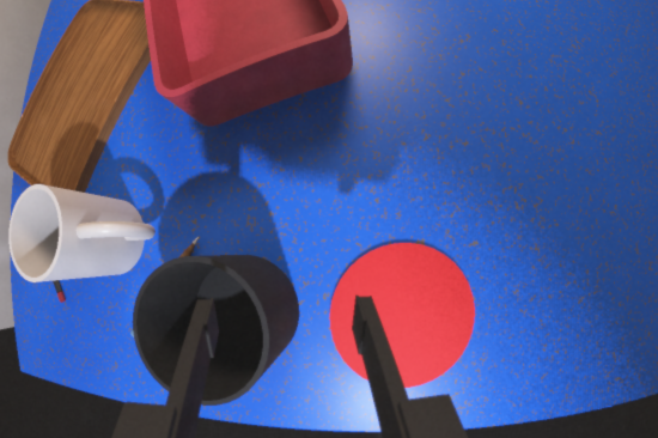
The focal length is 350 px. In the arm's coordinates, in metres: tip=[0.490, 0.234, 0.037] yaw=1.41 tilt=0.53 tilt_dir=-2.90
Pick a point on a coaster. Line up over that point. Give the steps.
Coaster: pixel (408, 309)
Going straight down, the gripper lands at: (319, 287)
Error right in the picture ≈ 0.062 m
Error up in the picture ≈ -0.015 m
Picture right, in the arm's axes = (cos(yaw), sin(yaw)) = (cos(1.41), sin(1.41)) = (0.160, 0.987)
Picture up, in the arm's axes = (-sin(yaw), cos(yaw)) = (-0.987, 0.160)
Move = error right * picture right + error up * picture up = 0.062 * (0.160, 0.987) + (-0.015) * (-0.987, 0.160) = (0.025, 0.059) m
Target = tip + move = (0.490, 0.234) + (0.025, 0.059) = (0.515, 0.293) m
Distance to move = sqrt(0.025^2 + 0.059^2) = 0.064 m
Lined up to begin with (within 0.02 m)? 0.064 >= 0.02, so no
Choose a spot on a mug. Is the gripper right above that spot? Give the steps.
Mug: pixel (235, 317)
Going straight down, the gripper lands at: (319, 287)
Error right in the picture ≈ -0.061 m
Error up in the picture ≈ -0.021 m
Picture right, in the arm's axes = (cos(yaw), sin(yaw)) = (cos(1.41), sin(1.41)) = (0.160, 0.987)
Picture up, in the arm's axes = (-sin(yaw), cos(yaw)) = (-0.987, 0.160)
Move = error right * picture right + error up * picture up = -0.061 * (0.160, 0.987) + (-0.021) * (-0.987, 0.160) = (0.011, -0.064) m
Target = tip + move = (0.490, 0.234) + (0.011, -0.064) = (0.501, 0.170) m
Distance to move = sqrt(0.011^2 + (-0.064)^2) = 0.065 m
Lined up (within 0.02 m)? 0.065 >= 0.02, so no
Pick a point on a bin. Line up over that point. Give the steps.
Bin: pixel (238, 26)
Going straight down, the gripper lands at: (319, 287)
Error right in the picture ≈ -0.059 m
Error up in the picture ≈ 0.217 m
Picture right, in the arm's axes = (cos(yaw), sin(yaw)) = (cos(1.41), sin(1.41)) = (0.160, 0.987)
Picture up, in the arm's axes = (-sin(yaw), cos(yaw)) = (-0.987, 0.160)
Move = error right * picture right + error up * picture up = -0.059 * (0.160, 0.987) + 0.217 * (-0.987, 0.160) = (-0.224, -0.024) m
Target = tip + move = (0.490, 0.234) + (-0.224, -0.024) = (0.266, 0.210) m
Distance to move = sqrt((-0.224)^2 + (-0.024)^2) = 0.225 m
Lined up to begin with (within 0.02 m)? 0.225 >= 0.02, so no
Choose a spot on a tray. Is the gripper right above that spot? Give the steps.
Tray: pixel (81, 95)
Going straight down, the gripper lands at: (319, 287)
Error right in the picture ≈ -0.232 m
Error up in the picture ≈ 0.191 m
Picture right, in the arm's axes = (cos(yaw), sin(yaw)) = (cos(1.41), sin(1.41)) = (0.160, 0.987)
Picture up, in the arm's axes = (-sin(yaw), cos(yaw)) = (-0.987, 0.160)
Move = error right * picture right + error up * picture up = -0.232 * (0.160, 0.987) + 0.191 * (-0.987, 0.160) = (-0.226, -0.198) m
Target = tip + move = (0.490, 0.234) + (-0.226, -0.198) = (0.264, 0.036) m
Distance to move = sqrt((-0.226)^2 + (-0.198)^2) = 0.300 m
Lined up (within 0.02 m)? 0.300 >= 0.02, so no
